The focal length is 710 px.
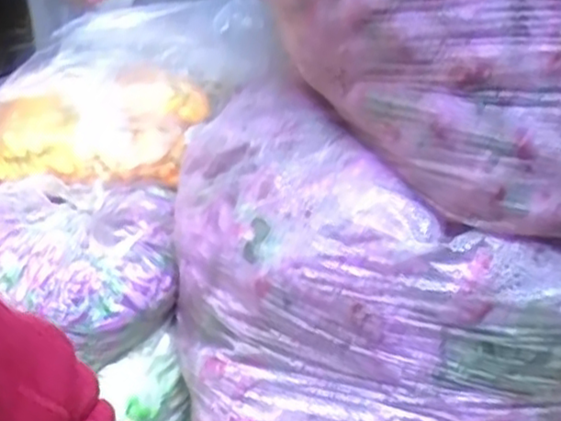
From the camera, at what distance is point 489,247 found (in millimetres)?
513

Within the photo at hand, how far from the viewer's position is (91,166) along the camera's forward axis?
81.7cm

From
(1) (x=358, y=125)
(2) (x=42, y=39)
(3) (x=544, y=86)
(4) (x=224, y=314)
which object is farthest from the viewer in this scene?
(2) (x=42, y=39)

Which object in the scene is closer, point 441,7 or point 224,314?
point 441,7

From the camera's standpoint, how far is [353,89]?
1.810 ft

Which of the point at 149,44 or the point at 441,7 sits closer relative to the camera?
the point at 441,7

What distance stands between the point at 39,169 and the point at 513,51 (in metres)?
0.566

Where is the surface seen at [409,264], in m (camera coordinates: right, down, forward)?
(0.094, 0.039, 0.523)

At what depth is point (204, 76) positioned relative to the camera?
0.913 meters

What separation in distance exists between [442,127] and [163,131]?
0.437m

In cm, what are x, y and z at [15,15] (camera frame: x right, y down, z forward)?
(-85.0, -62.5, 225.5)

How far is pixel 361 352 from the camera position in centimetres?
56.5

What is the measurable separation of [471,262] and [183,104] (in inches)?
18.36

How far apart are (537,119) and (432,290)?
140mm

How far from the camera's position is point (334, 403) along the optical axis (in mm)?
597

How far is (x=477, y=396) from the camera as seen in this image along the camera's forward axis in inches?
22.04

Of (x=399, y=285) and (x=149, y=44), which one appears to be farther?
(x=149, y=44)

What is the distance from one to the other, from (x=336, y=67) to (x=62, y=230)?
1.198 feet

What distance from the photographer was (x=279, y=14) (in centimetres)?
61.4

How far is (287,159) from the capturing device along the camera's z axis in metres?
0.605

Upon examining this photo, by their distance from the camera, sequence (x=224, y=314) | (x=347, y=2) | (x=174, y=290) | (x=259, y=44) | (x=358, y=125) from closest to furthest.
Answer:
(x=347, y=2) → (x=358, y=125) → (x=224, y=314) → (x=174, y=290) → (x=259, y=44)

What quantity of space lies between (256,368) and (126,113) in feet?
1.240

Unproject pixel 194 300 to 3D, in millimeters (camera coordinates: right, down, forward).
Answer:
(-85, 88, 697)
